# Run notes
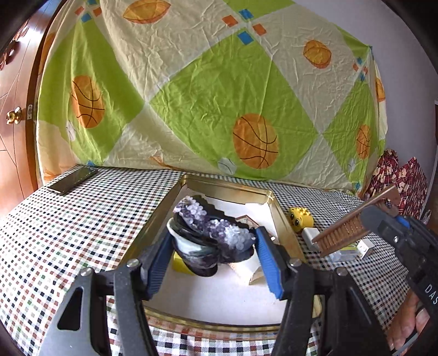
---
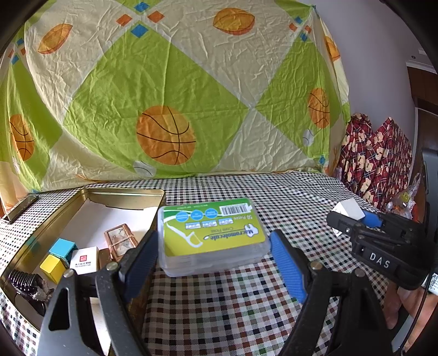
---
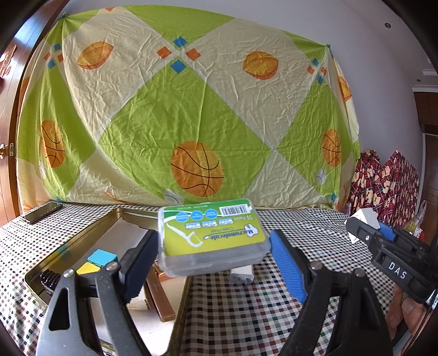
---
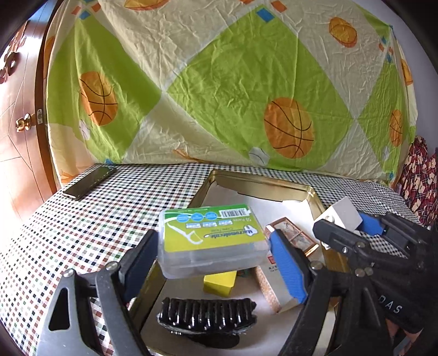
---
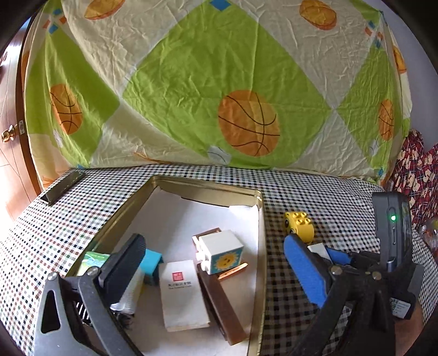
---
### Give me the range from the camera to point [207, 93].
32.2 cm or so.

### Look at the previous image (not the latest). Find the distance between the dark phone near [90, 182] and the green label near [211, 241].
It comes to 37.5 cm.

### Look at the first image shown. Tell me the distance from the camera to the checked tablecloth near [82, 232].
19.7 cm from the camera.

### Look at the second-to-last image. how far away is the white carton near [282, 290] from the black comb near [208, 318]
My estimate is 7.7 cm.

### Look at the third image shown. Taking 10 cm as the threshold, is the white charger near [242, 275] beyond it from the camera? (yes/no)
yes

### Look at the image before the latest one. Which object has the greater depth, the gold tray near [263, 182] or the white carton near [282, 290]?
That would be the gold tray.

